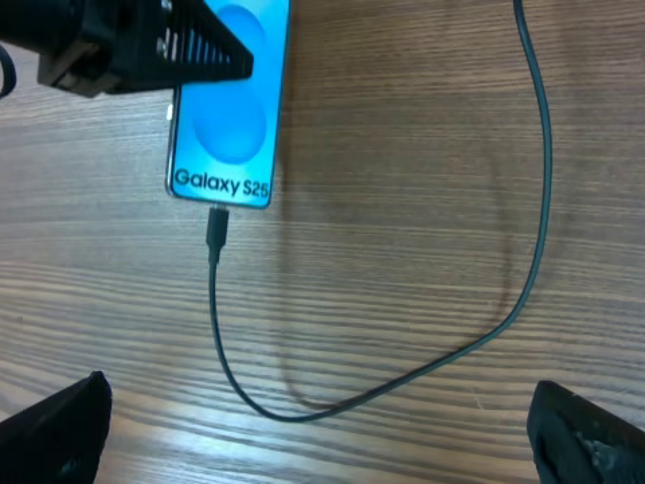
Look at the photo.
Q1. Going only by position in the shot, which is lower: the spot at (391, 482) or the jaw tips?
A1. The spot at (391, 482).

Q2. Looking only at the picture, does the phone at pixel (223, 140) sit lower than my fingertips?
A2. No.

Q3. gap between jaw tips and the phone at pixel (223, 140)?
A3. Roughly 20.3 cm.

